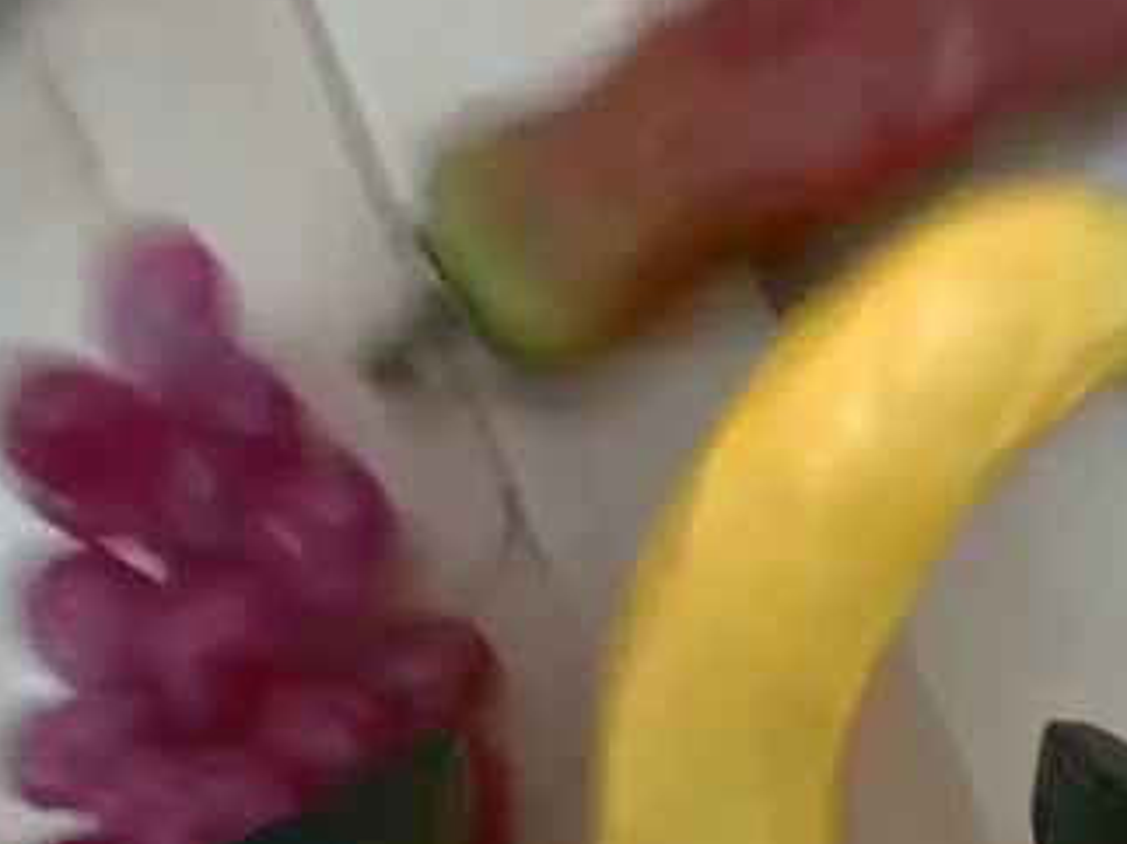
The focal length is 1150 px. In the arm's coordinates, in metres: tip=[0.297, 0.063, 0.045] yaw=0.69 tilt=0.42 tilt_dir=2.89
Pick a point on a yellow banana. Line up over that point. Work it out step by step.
Yellow banana: pixel (813, 646)
Spot straight below the gripper: (799, 745)
Gap right in the picture: about 0.002 m
Gap up in the picture: about 0.012 m
Picture right, in the arm's axes = (cos(yaw), sin(yaw)) = (cos(0.69), sin(0.69)) = (0.771, 0.637)
Picture up, in the arm's axes = (-sin(yaw), cos(yaw)) = (-0.637, 0.771)
Move = gap right * picture right + gap up * picture up = 0.002 * (0.771, 0.637) + 0.012 * (-0.637, 0.771) = (-0.006, 0.011) m
Target = tip + move = (0.297, 0.063) + (-0.006, 0.011) = (0.291, 0.074) m
Length of the move = sqrt((-0.006)^2 + 0.011^2) = 0.013 m
Lined up before moving (within 0.02 m)? 0.013 < 0.02, so yes
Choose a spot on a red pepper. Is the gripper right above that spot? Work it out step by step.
Red pepper: pixel (848, 85)
Spot straight below the gripper: (799, 745)
Gap right in the picture: about 0.006 m
Gap up in the picture: about 0.076 m
Picture right, in the arm's axes = (cos(yaw), sin(yaw)) = (cos(0.69), sin(0.69)) = (0.771, 0.637)
Picture up, in the arm's axes = (-sin(yaw), cos(yaw)) = (-0.637, 0.771)
Move = gap right * picture right + gap up * picture up = 0.006 * (0.771, 0.637) + 0.076 * (-0.637, 0.771) = (-0.044, 0.062) m
Target = tip + move = (0.297, 0.063) + (-0.044, 0.062) = (0.253, 0.125) m
Length of the move = sqrt((-0.044)^2 + 0.062^2) = 0.076 m
Lined up (within 0.02 m)? 0.076 >= 0.02, so no
